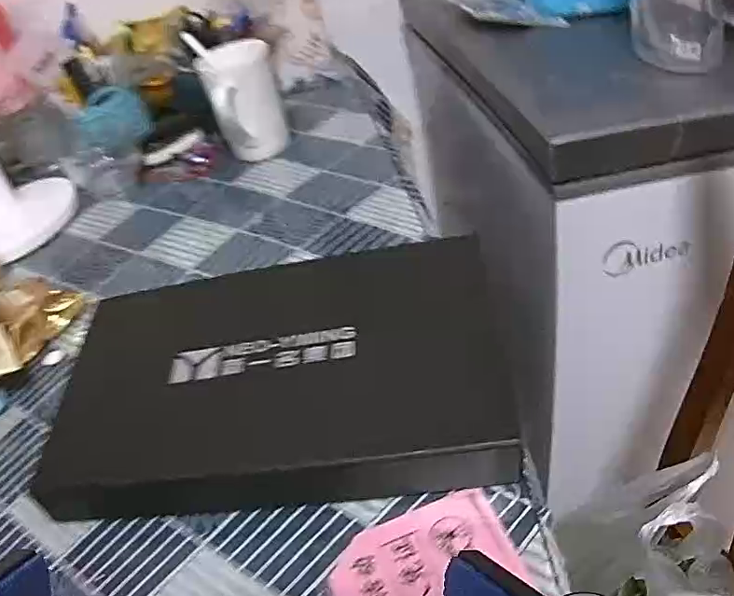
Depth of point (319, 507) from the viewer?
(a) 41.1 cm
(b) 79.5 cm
a
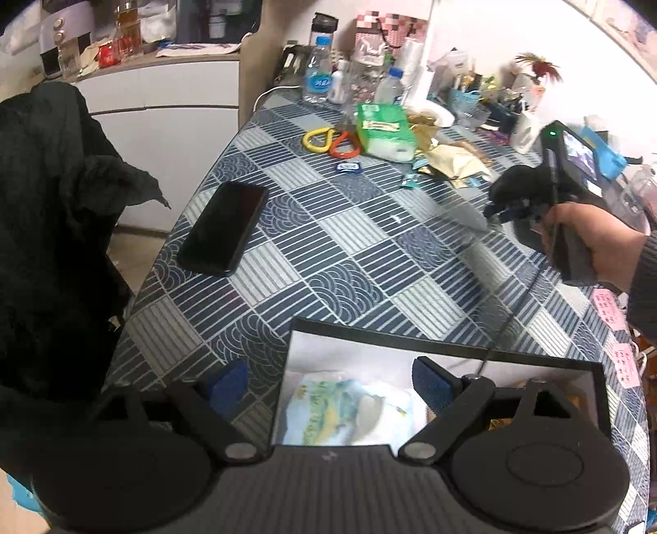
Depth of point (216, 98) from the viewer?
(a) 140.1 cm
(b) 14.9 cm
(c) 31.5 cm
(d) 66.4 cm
d
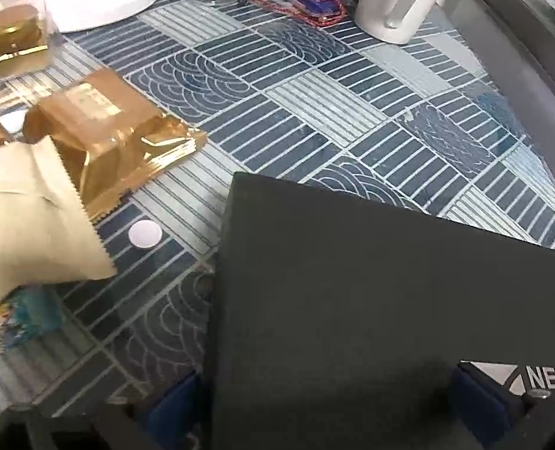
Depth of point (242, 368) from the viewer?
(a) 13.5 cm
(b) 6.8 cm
a
